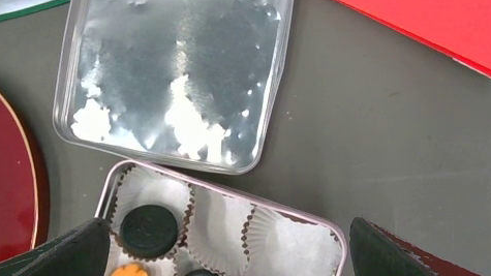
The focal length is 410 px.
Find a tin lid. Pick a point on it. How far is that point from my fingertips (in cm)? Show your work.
Where the fingertips would meet: pixel (228, 226), depth ≈ 14.9 cm
Tin lid: pixel (178, 24), depth ≈ 34.0 cm
Forward = object depth - fingertip depth = 34.0 - 14.9 = 19.1 cm
Right of the fingertips ≈ -4.7 cm
Down from the fingertips ≈ -14.4 cm
Straight-line distance = √(forward² + right² + down²) = √(19.1² + (-4.7)² + (-14.4)²) = 24.4 cm
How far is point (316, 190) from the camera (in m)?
0.321
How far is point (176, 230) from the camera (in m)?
0.320
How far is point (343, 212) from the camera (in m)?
0.314
